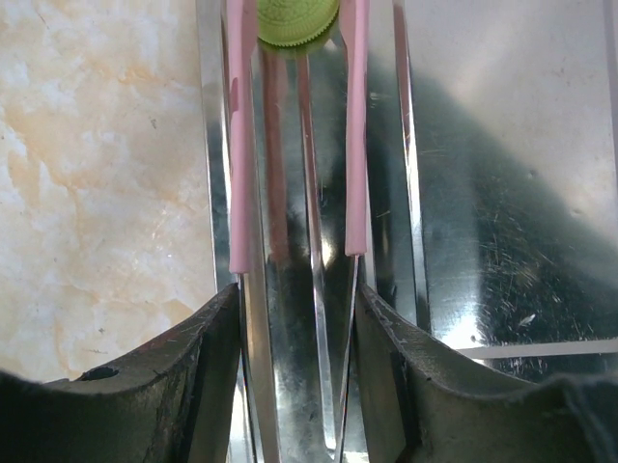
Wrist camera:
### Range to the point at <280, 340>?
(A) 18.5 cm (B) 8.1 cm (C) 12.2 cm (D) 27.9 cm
(A)

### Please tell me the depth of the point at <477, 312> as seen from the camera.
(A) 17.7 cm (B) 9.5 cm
(A)

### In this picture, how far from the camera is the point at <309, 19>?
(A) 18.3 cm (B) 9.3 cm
(A)

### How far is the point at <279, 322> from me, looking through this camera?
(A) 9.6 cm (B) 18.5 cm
(B)

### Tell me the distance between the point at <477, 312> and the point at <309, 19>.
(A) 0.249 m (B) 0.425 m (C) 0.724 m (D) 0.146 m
(D)

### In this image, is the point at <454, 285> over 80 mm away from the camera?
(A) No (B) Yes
(B)

